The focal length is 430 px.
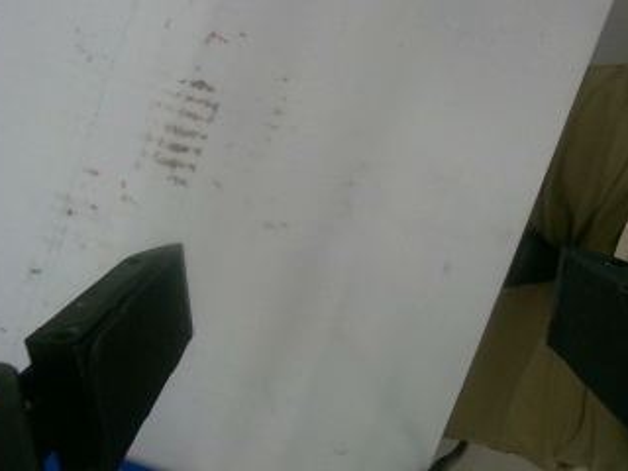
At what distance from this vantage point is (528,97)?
28.6cm

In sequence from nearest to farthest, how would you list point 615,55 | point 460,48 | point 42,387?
point 42,387 → point 460,48 → point 615,55

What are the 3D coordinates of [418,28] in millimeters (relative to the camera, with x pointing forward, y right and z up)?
(286, 71, 141)

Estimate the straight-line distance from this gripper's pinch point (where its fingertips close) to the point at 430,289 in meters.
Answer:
0.194

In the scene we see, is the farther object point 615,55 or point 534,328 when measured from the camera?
point 615,55

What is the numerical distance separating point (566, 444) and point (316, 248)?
333 mm

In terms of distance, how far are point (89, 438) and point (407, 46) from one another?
290 millimetres

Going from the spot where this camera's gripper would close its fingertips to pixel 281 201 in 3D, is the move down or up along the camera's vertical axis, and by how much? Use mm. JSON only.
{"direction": "up", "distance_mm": 31}

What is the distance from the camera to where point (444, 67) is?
28.7cm

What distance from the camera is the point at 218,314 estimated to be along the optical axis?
0.974 ft

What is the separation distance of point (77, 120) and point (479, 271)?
11.64 inches

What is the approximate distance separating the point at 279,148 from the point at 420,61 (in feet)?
0.370

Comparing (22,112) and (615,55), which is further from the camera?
(615,55)

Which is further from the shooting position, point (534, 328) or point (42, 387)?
point (534, 328)

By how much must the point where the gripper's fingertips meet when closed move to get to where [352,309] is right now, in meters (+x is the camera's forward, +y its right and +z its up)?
(0.181, 0.014, -0.043)

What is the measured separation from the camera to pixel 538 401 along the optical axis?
0.403 meters

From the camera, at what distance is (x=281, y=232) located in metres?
0.294

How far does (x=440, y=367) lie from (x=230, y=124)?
22.2 centimetres

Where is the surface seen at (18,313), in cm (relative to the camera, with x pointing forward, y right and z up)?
(30.1, -20.6, -5.4)

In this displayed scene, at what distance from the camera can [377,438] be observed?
0.298m

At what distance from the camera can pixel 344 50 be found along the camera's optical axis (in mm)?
288

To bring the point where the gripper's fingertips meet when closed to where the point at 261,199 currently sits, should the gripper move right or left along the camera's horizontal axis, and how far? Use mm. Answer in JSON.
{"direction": "left", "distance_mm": 48}

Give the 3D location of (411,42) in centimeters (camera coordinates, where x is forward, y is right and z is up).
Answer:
(28.7, 6.6, 13.1)

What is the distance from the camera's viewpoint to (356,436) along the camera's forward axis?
298 mm

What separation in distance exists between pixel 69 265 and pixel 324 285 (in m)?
0.177

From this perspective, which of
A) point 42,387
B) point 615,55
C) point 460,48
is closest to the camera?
point 42,387

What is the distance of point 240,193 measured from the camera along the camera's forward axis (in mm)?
294
